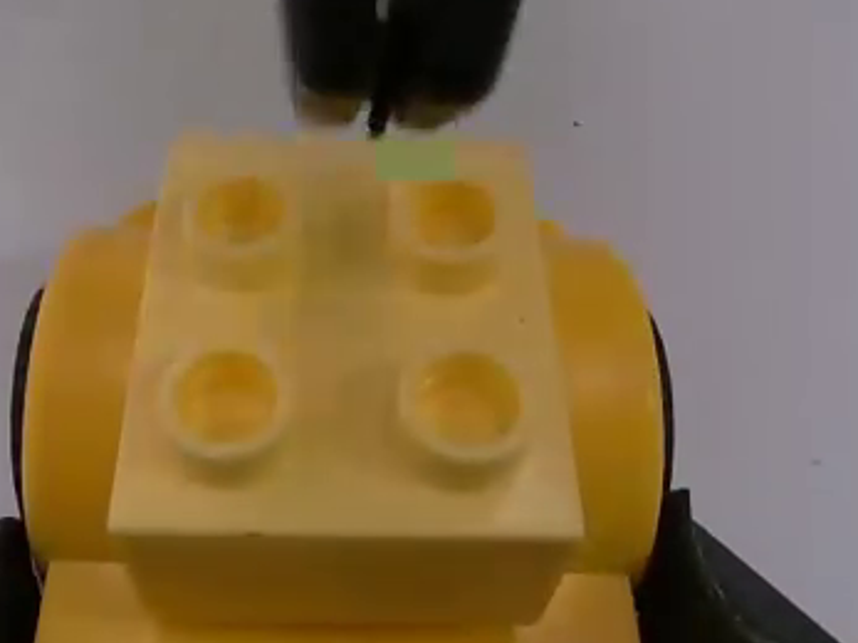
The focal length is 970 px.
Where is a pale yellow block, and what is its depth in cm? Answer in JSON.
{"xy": [347, 471], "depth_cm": 6.6}
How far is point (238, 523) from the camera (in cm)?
6.4
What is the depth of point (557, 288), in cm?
8.6
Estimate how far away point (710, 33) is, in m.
0.159
